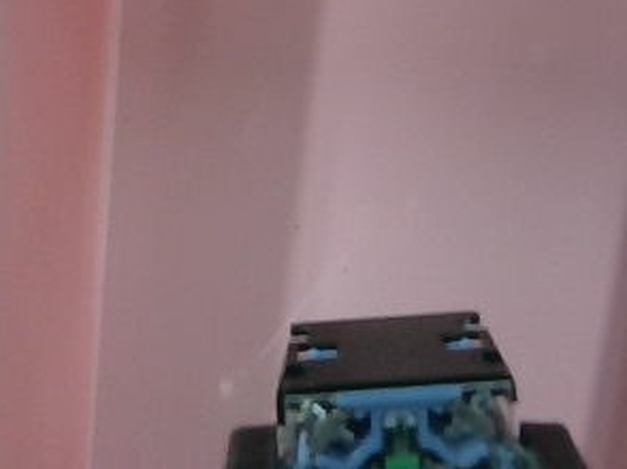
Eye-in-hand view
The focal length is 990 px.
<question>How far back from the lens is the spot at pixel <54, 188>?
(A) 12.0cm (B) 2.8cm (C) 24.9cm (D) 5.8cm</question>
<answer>C</answer>
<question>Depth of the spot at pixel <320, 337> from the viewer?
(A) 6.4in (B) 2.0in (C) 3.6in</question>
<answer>A</answer>
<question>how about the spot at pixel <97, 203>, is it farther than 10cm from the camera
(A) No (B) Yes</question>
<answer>B</answer>
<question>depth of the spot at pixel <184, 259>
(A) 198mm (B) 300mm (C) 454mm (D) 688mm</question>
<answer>B</answer>
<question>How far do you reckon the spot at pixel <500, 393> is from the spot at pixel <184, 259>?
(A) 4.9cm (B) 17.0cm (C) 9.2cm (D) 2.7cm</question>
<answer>B</answer>
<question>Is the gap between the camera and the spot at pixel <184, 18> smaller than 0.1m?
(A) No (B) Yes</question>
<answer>A</answer>
